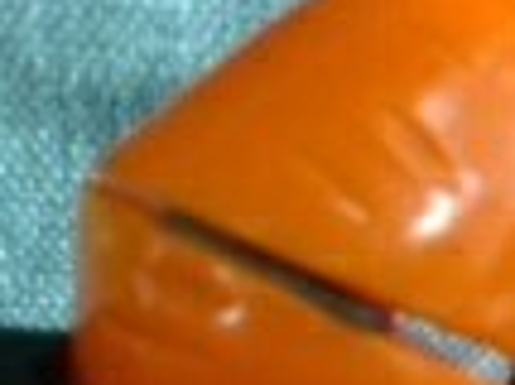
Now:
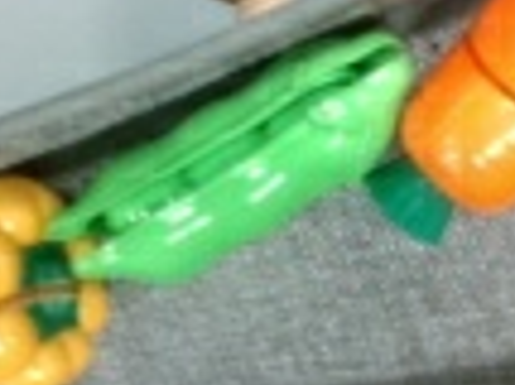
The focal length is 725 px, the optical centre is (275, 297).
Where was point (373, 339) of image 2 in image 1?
out of view
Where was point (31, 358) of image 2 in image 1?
out of view
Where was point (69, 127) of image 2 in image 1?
out of view
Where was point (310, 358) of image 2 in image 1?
out of view
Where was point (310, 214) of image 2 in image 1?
out of view
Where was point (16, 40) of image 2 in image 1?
out of view
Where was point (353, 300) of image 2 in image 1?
out of view
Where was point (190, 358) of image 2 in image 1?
out of view
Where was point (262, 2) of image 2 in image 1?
out of view
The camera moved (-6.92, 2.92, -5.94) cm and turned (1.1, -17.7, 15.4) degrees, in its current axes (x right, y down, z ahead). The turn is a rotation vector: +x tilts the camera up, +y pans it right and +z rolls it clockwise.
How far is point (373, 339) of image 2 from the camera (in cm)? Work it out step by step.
Same point in image 1: out of view, so can't triangulate
Depth ≈ 20.4 cm
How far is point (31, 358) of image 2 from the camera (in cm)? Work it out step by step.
Same point in image 1: out of view, so can't triangulate
Depth ≈ 17.6 cm
